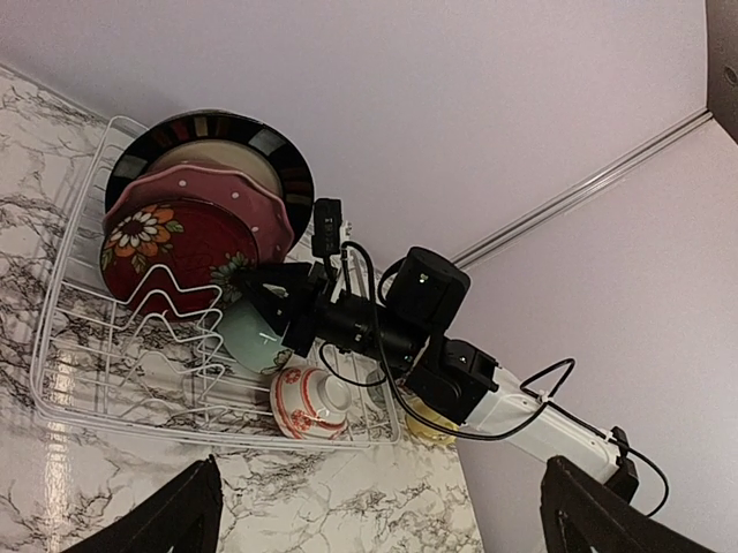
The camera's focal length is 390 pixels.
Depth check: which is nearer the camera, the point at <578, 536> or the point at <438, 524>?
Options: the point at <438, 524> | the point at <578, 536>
the point at <578, 536>

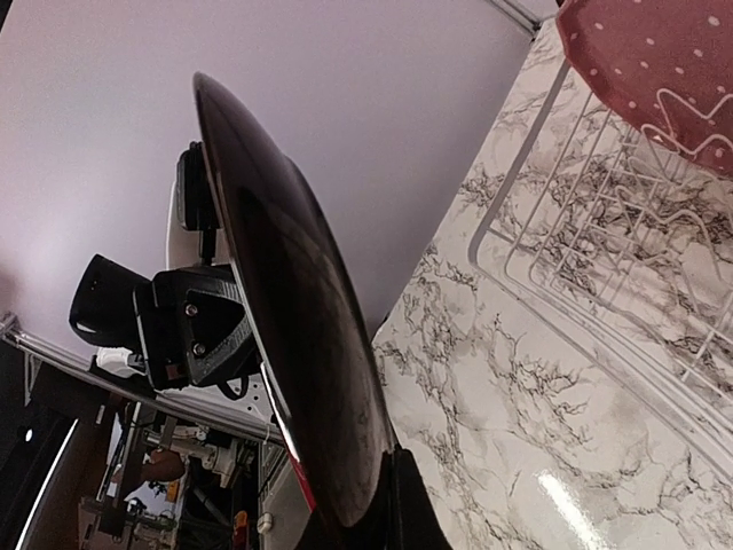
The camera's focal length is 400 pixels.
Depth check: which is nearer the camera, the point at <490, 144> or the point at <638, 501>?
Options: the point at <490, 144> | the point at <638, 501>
the point at <638, 501>

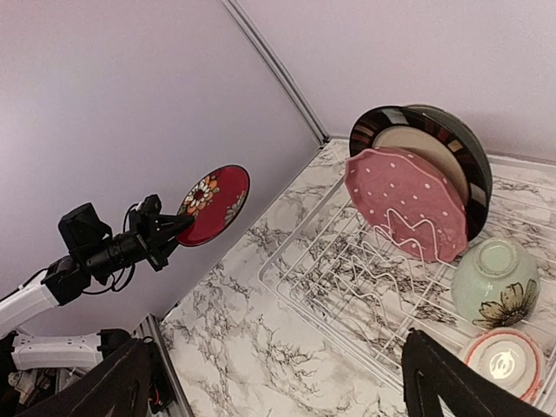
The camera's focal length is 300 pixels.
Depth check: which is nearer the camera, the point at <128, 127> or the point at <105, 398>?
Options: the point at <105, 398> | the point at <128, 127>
the point at <105, 398>

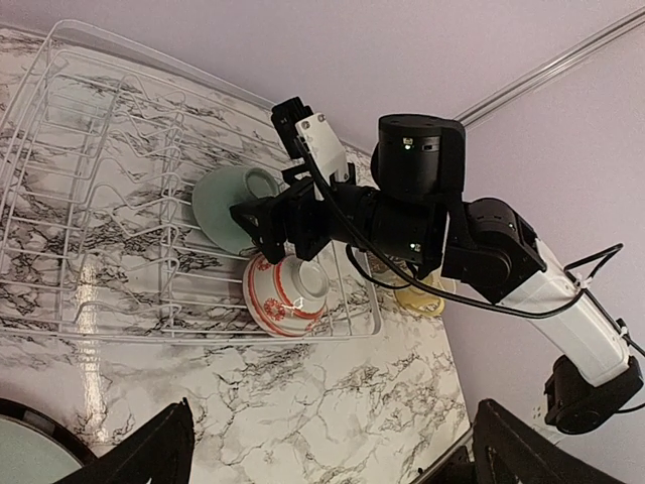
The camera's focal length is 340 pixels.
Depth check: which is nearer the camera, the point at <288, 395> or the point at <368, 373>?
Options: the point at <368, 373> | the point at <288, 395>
the point at <288, 395>

